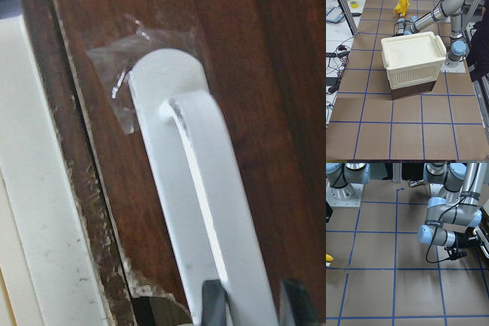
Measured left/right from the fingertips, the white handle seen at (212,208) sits 1.4 cm to the left.
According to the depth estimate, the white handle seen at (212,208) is 14.7 cm from the camera.
